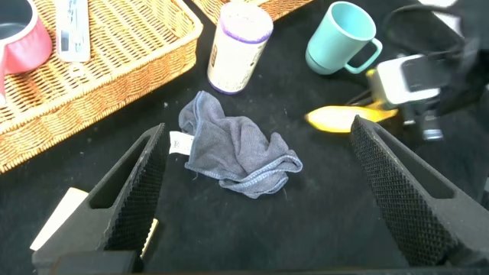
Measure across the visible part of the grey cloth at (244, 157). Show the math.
Real size ~ 15.5 cm
Edge pixels: (179, 120), (285, 181)
Size in the image = sqrt((285 - 179)**2 + (181 - 120)**2) = 122 px
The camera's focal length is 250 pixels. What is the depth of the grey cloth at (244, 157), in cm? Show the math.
Depth = focal length * real size / size in the image = 250 * 15.5 / 122 = 31.8 cm
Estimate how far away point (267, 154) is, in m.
0.28
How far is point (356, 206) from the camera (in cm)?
34.2
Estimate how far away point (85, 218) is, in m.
0.07
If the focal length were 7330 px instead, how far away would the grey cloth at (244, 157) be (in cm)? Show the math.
Depth = focal length * real size / size in the image = 7330 * 15.5 / 122 = 931.3 cm
